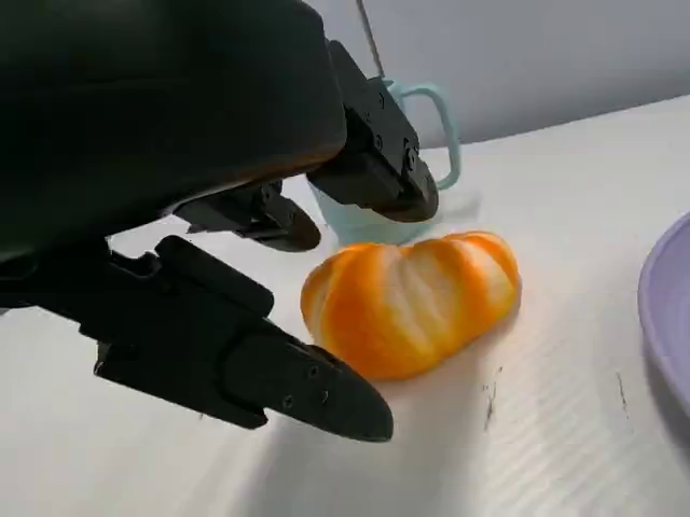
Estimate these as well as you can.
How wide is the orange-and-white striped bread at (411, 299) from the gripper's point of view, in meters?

0.057 m

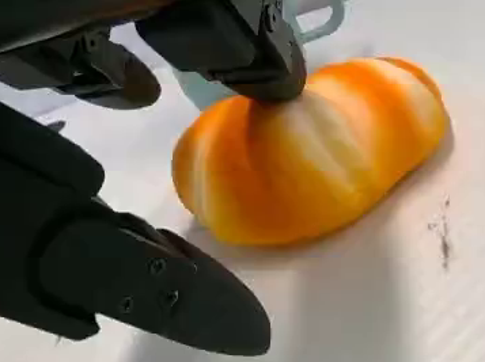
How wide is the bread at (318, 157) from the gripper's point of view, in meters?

0.044 m

